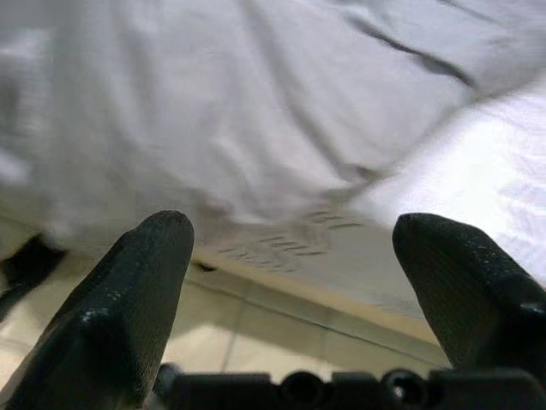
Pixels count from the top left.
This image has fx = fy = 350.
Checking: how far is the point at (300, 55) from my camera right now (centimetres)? Around 27.4 cm
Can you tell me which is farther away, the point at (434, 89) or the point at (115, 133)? The point at (434, 89)
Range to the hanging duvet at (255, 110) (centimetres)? Around 26.2 cm
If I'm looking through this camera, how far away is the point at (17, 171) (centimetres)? Around 30.8 cm
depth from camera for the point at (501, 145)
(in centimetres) Around 32.7 cm
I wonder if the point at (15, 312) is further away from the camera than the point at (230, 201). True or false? True
